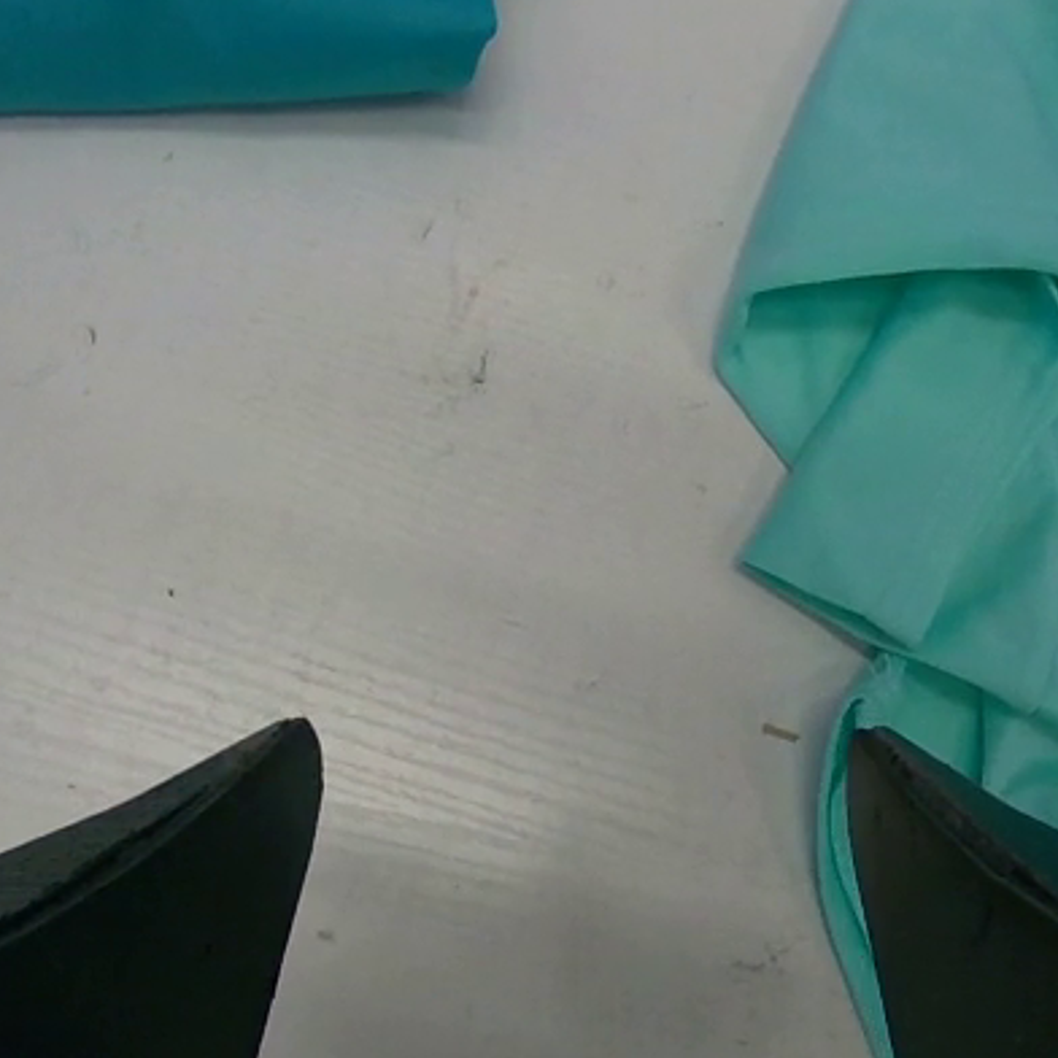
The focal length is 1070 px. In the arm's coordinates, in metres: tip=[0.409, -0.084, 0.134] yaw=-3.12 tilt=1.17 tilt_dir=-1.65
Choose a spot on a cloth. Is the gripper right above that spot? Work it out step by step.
Cloth: at (1013, 352)
Where the gripper would land: (493, 815)
Offset right in the image ~ 0.139 m
Offset up in the image ~ 0.132 m
Image right, in the arm's axes = (cos(yaw), sin(yaw)) = (cos(-3.12), sin(-3.12)) = (-1.000, -0.022)
Image up, in the arm's axes = (-sin(yaw), cos(yaw)) = (0.022, -1.000)
Move = offset right * image right + offset up * image up = 0.139 * (-1.000, -0.022) + 0.132 * (0.022, -1.000) = (-0.136, -0.135) m
Target = tip + move = (0.409, -0.084) + (-0.136, -0.135) = (0.273, -0.219) m
Distance to move = sqrt((-0.136)**2 + (-0.135)**2) = 0.192 m
Lined up (within 0.02 m)? 0.192 >= 0.02, so no
